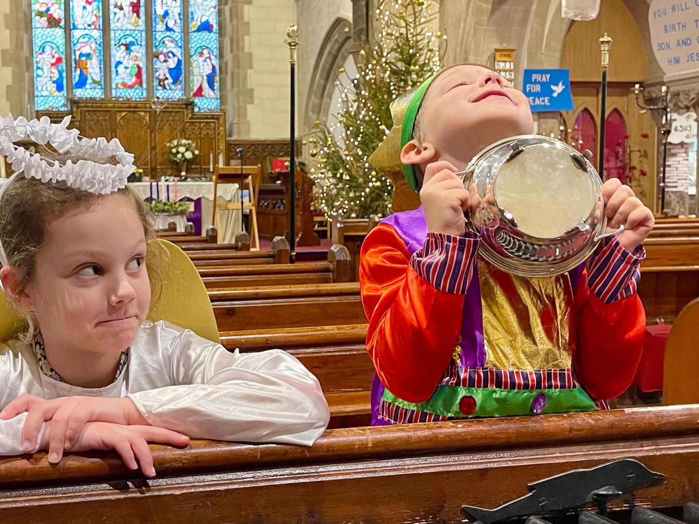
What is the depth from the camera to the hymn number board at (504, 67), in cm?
804.7
